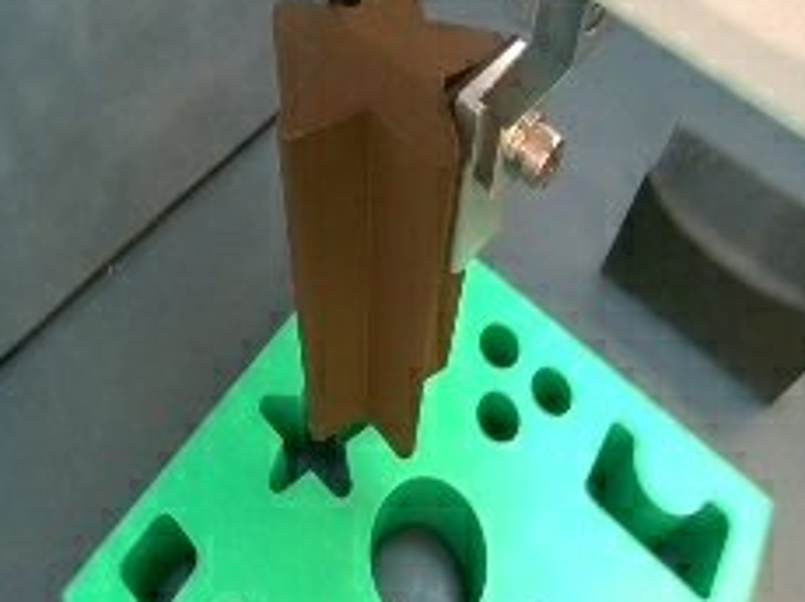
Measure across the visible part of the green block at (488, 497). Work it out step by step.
True size ≈ 29.1 cm
Edge pixels: (145, 497), (764, 497)
Size in the image = 764 − 145 = 619 px
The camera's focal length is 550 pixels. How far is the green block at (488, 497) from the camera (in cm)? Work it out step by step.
Depth = focal length × true size ÷ size in the image = 550 × 29.1 ÷ 619 = 25.9 cm
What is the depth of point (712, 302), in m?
0.333
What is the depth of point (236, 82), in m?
0.409
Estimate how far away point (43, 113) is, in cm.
32.9
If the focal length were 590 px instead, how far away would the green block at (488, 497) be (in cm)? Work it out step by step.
Depth = focal length × true size ÷ size in the image = 590 × 29.1 ÷ 619 = 27.7 cm
